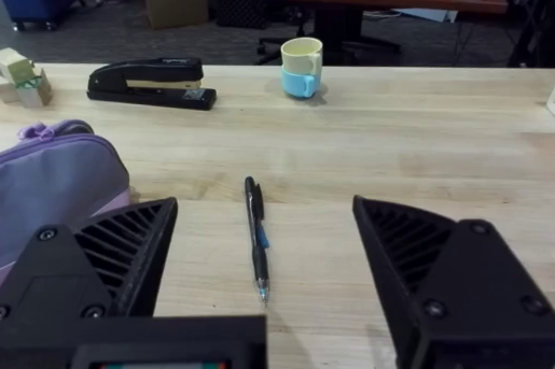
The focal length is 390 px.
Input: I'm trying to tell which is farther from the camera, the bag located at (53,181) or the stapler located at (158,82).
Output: stapler
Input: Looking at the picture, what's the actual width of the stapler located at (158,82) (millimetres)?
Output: 62
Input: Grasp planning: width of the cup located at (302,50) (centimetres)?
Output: 5.4
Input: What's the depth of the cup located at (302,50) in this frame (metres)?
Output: 0.541
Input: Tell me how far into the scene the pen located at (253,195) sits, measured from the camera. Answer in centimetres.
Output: 39.7
